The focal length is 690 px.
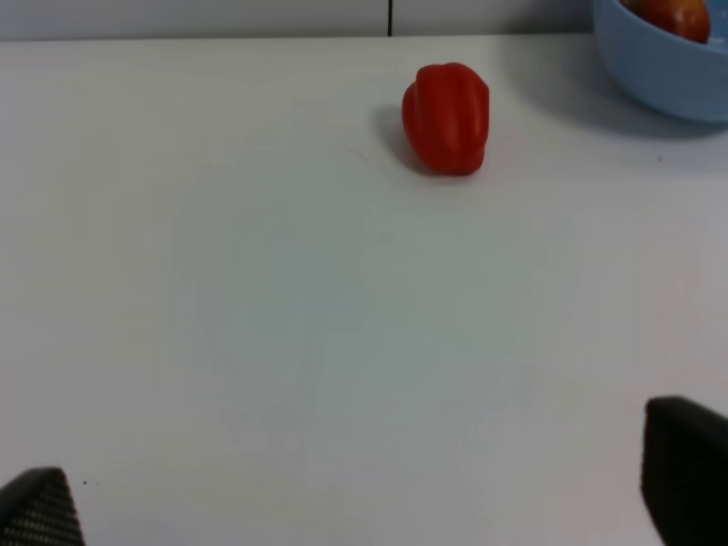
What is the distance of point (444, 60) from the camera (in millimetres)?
649

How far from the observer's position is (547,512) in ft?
1.236

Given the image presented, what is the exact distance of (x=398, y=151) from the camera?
57.2 centimetres

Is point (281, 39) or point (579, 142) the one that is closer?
point (579, 142)

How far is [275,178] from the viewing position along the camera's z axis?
55.2cm

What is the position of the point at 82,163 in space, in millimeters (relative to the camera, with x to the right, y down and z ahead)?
(-226, -86, 564)

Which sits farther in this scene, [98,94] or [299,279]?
[98,94]

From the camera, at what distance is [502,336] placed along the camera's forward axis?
1.481ft

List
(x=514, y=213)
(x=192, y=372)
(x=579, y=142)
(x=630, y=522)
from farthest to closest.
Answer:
(x=579, y=142)
(x=514, y=213)
(x=192, y=372)
(x=630, y=522)

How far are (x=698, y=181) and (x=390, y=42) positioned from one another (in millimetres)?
304

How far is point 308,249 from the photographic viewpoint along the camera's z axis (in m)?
0.502

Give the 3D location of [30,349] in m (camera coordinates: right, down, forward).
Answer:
(-0.213, 0.052, 0.447)

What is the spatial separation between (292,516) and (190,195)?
0.270 m

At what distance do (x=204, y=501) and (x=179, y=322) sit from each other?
126 mm

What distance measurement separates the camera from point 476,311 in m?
0.464

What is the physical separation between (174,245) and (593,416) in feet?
1.008

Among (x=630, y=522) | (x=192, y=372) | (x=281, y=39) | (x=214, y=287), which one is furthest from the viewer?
(x=281, y=39)

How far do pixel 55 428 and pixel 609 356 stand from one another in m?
0.340

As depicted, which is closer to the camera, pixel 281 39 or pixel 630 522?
pixel 630 522

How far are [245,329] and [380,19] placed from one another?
1.153 ft

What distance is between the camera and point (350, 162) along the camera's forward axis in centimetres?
56.4

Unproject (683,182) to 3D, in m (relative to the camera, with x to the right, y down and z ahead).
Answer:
(0.249, -0.068, 0.544)

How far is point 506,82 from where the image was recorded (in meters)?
0.630
